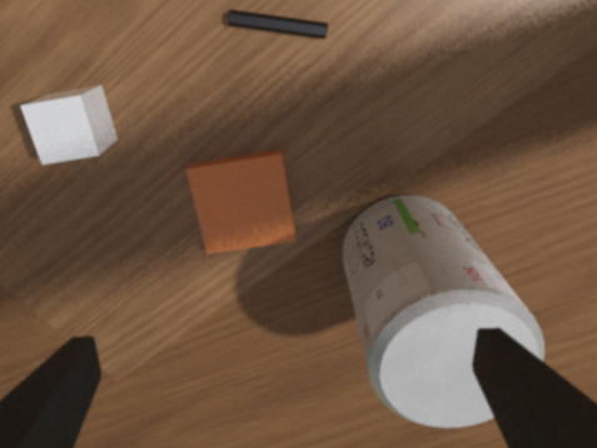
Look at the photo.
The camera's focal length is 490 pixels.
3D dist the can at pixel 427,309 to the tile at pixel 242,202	13 centimetres
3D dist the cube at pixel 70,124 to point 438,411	22 centimetres
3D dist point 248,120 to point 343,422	24 centimetres
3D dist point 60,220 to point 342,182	18 centimetres
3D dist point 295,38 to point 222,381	24 centimetres
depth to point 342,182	29 centimetres
